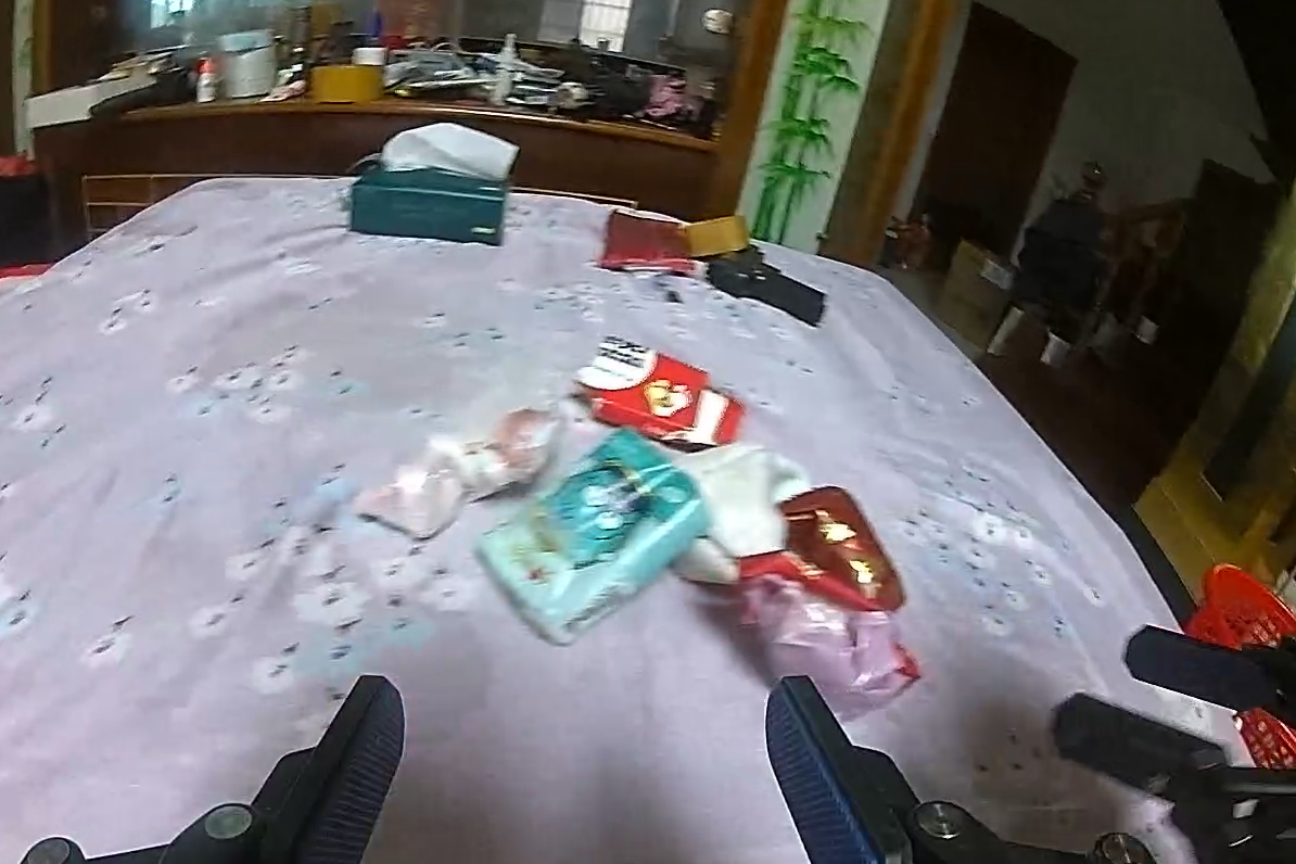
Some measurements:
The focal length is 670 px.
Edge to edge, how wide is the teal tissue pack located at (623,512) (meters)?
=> 0.052 m.
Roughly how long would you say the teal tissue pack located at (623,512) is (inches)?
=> 3.2 in.
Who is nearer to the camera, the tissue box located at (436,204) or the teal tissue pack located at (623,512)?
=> The teal tissue pack.
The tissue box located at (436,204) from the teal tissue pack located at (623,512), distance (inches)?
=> 17.0 in.
